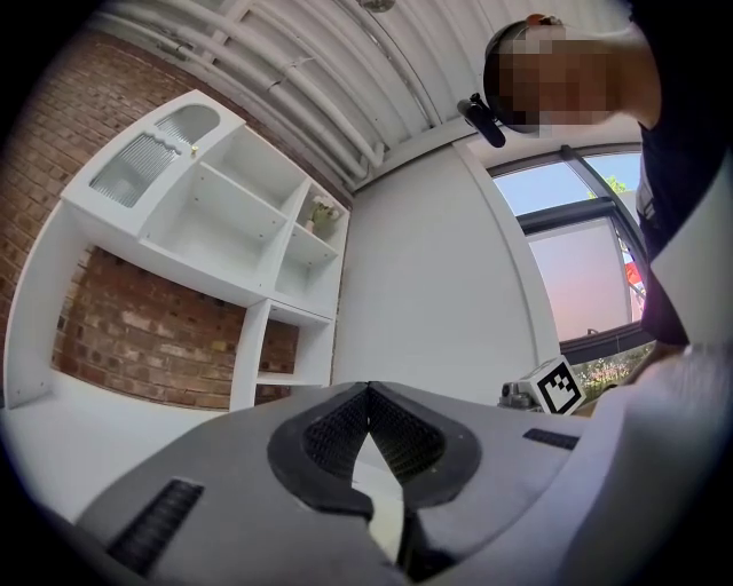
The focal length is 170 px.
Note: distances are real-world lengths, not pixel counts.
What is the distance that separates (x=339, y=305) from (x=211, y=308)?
79.6 centimetres

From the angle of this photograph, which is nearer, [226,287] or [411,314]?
[226,287]

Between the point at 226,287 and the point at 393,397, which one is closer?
the point at 393,397

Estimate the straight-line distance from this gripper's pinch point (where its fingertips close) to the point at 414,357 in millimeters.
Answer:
769

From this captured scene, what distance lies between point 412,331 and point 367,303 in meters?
0.36

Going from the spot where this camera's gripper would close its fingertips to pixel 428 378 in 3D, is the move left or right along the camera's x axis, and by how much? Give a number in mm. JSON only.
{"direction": "right", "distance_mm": 266}

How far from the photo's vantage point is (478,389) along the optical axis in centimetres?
58.9

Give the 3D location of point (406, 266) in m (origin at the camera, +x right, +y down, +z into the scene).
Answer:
(0.222, -0.155, 1.021)

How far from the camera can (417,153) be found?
1284mm

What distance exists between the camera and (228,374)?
56.9 centimetres

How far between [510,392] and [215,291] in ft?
2.64

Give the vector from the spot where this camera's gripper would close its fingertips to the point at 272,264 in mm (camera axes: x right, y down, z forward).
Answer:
(-348, -147, 444)

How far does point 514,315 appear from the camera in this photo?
603 mm

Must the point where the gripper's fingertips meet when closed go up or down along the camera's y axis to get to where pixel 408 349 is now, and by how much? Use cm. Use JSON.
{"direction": "down", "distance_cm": 23.9}

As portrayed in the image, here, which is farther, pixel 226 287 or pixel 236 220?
pixel 236 220

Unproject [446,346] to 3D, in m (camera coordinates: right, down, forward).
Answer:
(0.352, 0.251, 0.734)

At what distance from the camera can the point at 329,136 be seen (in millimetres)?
1016

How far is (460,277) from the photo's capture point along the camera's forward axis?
0.80 meters

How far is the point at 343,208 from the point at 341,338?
812 millimetres

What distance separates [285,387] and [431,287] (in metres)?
0.91

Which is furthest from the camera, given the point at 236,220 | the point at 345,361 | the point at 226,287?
the point at 345,361

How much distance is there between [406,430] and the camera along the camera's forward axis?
6.7 cm

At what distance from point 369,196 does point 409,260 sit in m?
0.94

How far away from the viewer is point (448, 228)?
3.086 feet

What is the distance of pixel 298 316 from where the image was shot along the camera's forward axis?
0.64 m

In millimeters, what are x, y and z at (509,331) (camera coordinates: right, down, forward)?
(585, 166, 598)

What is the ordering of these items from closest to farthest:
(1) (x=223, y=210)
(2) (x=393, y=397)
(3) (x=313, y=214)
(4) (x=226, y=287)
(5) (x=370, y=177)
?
(2) (x=393, y=397) < (4) (x=226, y=287) < (1) (x=223, y=210) < (3) (x=313, y=214) < (5) (x=370, y=177)
